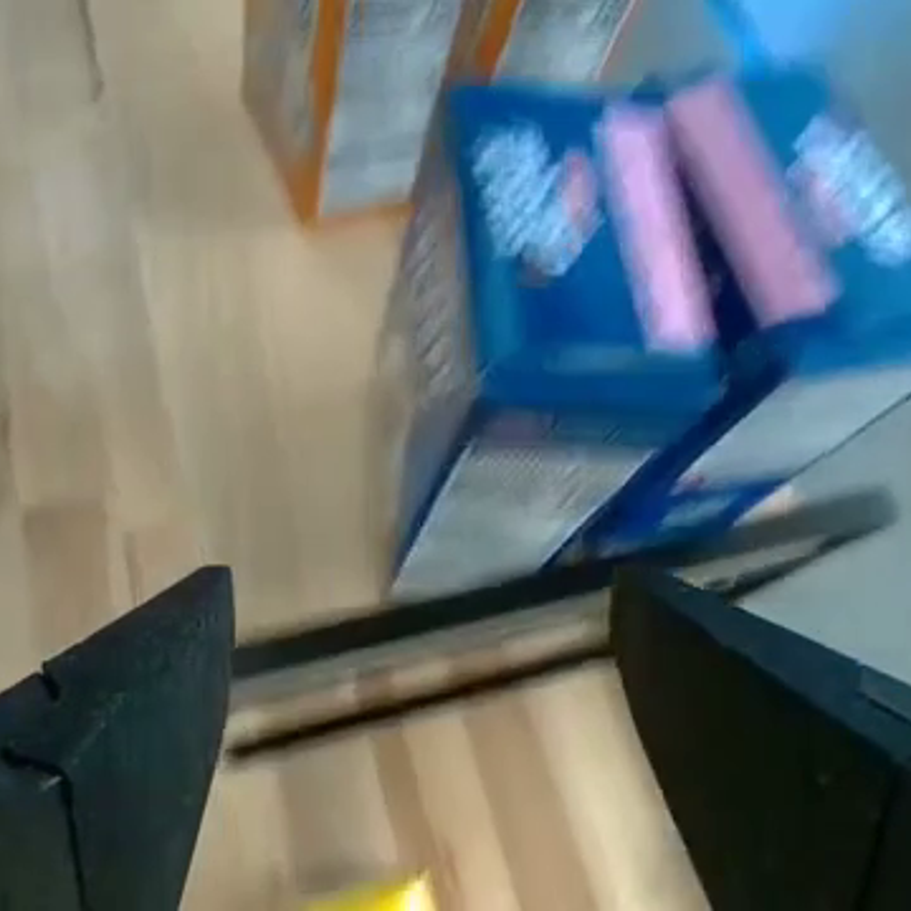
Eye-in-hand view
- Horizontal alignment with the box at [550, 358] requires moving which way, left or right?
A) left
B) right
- B)
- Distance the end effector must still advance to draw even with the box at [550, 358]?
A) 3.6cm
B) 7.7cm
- A)
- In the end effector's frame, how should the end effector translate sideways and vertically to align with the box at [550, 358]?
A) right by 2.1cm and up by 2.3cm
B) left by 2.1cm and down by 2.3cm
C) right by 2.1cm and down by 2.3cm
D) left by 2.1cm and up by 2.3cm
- A)
